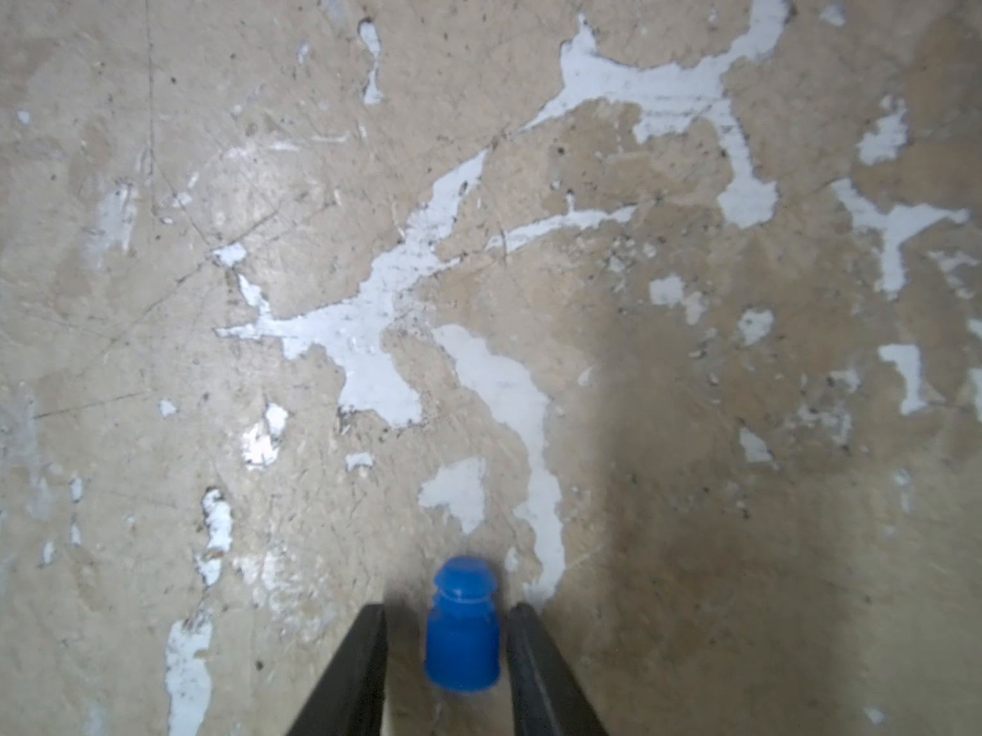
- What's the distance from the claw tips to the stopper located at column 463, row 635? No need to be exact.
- 0.01 meters.
